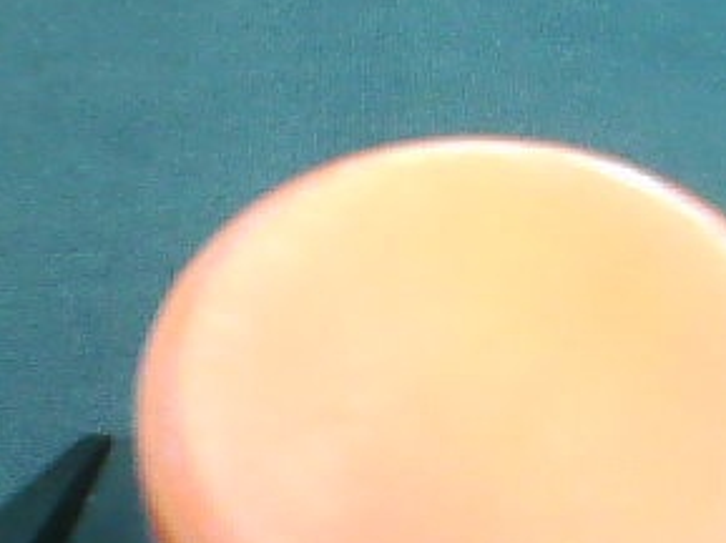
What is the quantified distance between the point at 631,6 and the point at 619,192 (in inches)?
21.82

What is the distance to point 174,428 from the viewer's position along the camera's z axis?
8.2cm

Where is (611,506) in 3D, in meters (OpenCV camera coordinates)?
(0.015, 0.014, 0.078)

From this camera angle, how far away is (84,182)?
0.54m

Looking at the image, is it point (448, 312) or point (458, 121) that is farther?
point (458, 121)

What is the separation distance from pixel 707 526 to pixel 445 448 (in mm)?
17

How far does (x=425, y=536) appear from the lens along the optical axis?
0.08m

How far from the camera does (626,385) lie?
0.08 metres

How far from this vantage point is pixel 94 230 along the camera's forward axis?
525 millimetres

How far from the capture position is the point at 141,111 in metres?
0.57

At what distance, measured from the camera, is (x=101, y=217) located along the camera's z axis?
52.9 centimetres

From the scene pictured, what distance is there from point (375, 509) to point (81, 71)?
54.5cm

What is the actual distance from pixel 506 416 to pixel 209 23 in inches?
21.95

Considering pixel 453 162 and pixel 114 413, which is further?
pixel 114 413

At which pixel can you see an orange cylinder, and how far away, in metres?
[493,365], 0.085 metres

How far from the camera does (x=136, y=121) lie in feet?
1.87

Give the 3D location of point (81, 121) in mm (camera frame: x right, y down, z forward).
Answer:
(-126, -68, 571)
